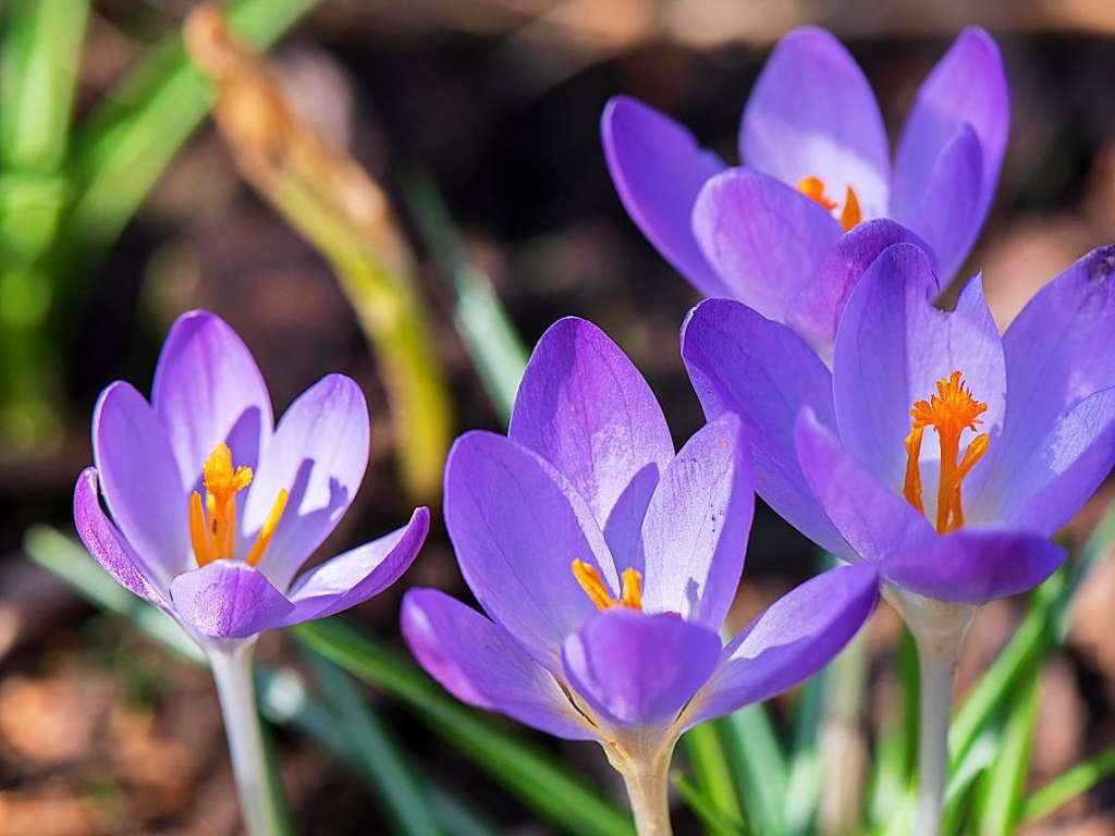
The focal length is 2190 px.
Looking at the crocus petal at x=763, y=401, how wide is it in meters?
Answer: 0.013 metres.
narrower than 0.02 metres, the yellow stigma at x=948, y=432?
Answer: Yes.
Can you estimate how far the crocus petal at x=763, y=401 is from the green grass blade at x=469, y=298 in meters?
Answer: 0.121 metres.
